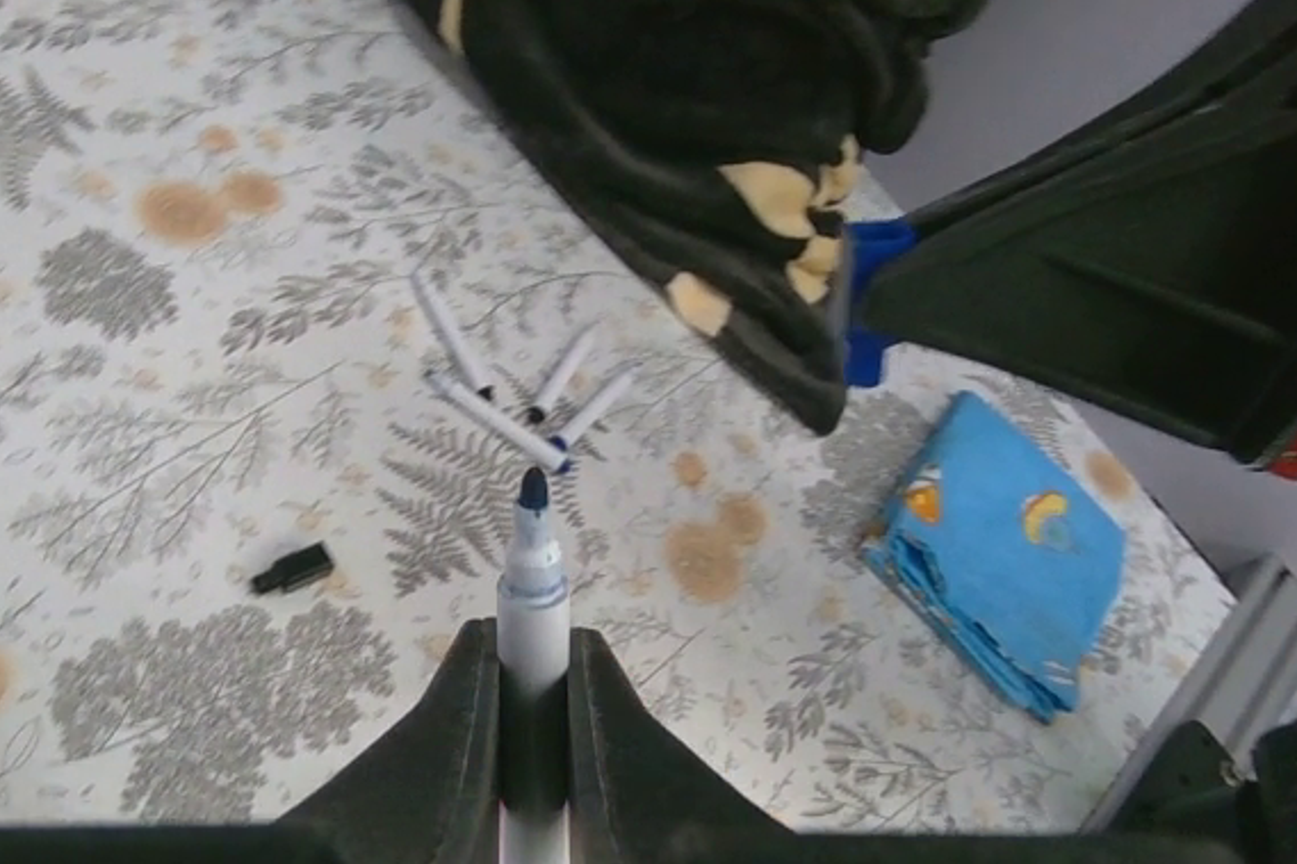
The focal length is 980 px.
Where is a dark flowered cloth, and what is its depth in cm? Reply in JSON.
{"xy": [696, 85], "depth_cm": 56.4}
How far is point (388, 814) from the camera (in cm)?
7.7
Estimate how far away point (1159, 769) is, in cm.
56.4
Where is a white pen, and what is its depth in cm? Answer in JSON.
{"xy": [447, 331], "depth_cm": 50.7}
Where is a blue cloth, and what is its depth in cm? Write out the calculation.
Location: (990, 541)
Opposite edges: (912, 464), (1093, 642)
Span in pixels = sqrt((1093 - 912)**2 + (642 - 464)**2) = 254 px
True span ~ 15.2 cm
Depth = focal length * true span / span in pixels = 980 * 15.2 / 254 = 58.6 cm
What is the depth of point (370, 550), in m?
0.438
